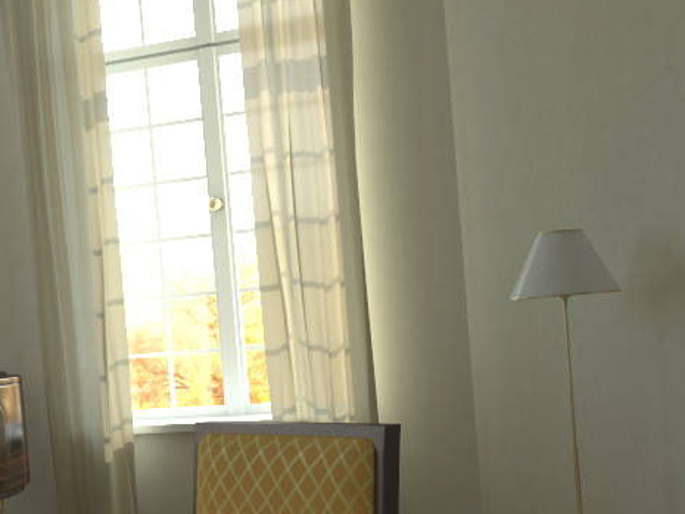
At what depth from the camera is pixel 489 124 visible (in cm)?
562

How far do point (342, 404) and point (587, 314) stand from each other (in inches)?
47.8

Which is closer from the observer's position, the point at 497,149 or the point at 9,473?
the point at 9,473

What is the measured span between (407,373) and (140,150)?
73.1 inches

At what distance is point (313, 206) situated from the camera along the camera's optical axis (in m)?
5.85

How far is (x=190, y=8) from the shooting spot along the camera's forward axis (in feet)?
21.6

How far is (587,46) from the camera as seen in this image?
5052 mm

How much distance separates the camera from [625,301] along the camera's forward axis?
492 centimetres

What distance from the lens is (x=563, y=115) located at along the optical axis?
519 centimetres

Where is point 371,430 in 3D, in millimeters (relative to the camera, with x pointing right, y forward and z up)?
(62, 2743, -364)

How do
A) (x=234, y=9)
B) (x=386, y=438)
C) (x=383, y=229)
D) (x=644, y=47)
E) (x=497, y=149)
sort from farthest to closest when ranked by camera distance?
(x=234, y=9) > (x=383, y=229) > (x=497, y=149) > (x=644, y=47) > (x=386, y=438)

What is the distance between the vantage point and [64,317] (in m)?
6.25

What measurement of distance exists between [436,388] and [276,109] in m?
1.43

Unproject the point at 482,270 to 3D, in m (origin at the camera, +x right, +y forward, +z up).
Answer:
(0.59, 5.72, -0.06)

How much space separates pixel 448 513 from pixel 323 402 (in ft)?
2.43

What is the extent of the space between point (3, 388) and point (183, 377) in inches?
70.6

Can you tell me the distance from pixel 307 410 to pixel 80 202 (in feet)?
4.82

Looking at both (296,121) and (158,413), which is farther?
(158,413)

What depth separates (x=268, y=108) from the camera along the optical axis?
6.01 meters

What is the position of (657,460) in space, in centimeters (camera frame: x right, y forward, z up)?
(112, 479, -73)

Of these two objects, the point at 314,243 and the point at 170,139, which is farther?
the point at 170,139

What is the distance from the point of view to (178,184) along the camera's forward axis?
6.60 metres

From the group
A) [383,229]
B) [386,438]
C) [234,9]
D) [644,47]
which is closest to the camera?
[386,438]
